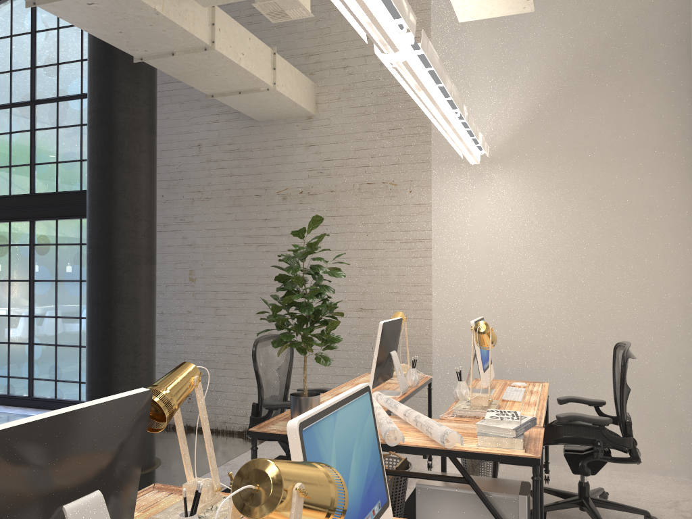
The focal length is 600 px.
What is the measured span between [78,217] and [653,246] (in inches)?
230

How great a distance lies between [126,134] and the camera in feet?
15.1

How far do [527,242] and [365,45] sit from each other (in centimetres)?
227

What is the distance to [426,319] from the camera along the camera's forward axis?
516 cm

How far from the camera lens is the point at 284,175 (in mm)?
5641

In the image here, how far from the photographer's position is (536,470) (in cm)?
251

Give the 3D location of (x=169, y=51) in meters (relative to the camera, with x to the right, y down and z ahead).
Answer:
(-1.17, -1.44, 3.97)

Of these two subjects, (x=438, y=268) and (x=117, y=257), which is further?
(x=438, y=268)

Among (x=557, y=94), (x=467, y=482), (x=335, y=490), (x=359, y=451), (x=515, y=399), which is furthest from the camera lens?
(x=557, y=94)

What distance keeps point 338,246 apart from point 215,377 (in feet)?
5.89

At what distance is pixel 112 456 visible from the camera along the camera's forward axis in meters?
1.42

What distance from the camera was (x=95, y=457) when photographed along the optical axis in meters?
1.37

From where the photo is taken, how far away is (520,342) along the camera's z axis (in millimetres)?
4892

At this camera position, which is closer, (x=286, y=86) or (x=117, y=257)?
(x=117, y=257)

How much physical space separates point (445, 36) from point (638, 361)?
3095 millimetres

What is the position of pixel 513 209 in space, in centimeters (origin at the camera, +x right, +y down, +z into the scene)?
(138, -48, 493)

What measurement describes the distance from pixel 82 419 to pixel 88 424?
2cm

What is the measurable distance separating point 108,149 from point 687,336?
15.1 feet

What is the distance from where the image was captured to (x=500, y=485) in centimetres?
295

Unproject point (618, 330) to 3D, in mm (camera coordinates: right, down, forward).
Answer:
(2114, 476, 4645)

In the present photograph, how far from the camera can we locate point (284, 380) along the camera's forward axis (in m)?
4.31

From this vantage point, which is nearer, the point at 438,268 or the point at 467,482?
the point at 467,482

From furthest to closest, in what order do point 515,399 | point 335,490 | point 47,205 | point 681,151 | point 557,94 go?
point 47,205
point 557,94
point 681,151
point 515,399
point 335,490
